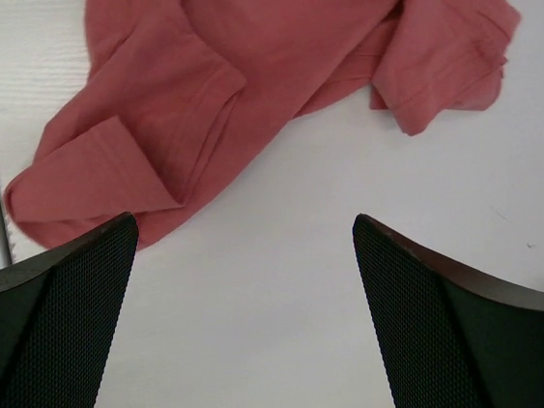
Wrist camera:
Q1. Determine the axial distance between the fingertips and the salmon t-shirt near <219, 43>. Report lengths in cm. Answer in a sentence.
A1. The salmon t-shirt near <219, 43> lies ahead of the gripper tips, along the gripper axis, by 15.9 centimetres.

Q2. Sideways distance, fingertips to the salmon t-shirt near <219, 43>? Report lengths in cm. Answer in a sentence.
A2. Measured left/right from the fingertips, the salmon t-shirt near <219, 43> sits 1.9 centimetres left.

